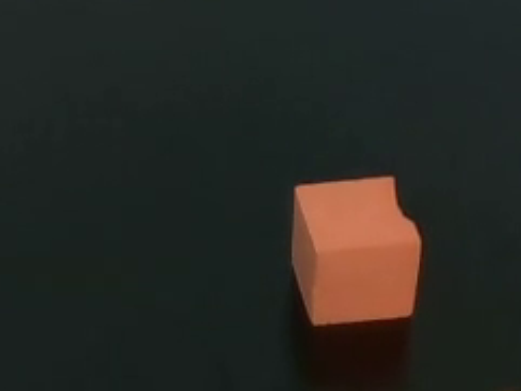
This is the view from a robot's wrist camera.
Can you estimate how wide the orange cube actually is, in centimetres?
4.8

Camera-to-orange cube range, in centimetres?
46.8

